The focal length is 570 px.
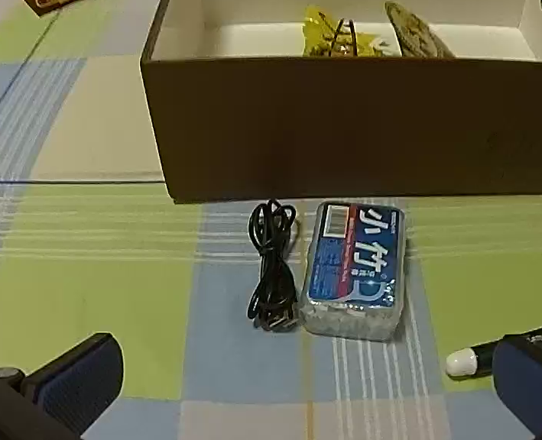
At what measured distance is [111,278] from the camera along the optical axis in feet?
1.188

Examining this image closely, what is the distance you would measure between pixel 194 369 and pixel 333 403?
81 millimetres

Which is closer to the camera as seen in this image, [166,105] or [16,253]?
[166,105]

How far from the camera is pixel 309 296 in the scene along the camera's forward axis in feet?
1.027

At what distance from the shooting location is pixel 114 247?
37.9 centimetres

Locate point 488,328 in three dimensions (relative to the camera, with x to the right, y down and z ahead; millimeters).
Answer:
(132, 67, 325)

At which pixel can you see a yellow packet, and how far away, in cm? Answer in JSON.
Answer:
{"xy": [332, 40], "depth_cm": 50.7}

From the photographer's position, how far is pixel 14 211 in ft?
1.322

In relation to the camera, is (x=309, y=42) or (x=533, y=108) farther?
(x=309, y=42)

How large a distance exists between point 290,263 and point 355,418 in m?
0.112

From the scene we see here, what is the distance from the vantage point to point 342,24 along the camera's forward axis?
53.2 centimetres

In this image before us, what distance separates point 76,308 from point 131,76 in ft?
0.819

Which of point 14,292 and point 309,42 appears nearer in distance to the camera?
point 14,292

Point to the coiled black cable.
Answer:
(274,269)

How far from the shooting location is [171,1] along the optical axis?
1.292ft

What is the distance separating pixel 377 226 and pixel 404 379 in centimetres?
9.5

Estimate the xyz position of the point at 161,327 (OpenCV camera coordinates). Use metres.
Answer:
(-0.066, 0.065, 0.336)

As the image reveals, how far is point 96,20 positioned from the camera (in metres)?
0.583

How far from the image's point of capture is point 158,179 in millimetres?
421
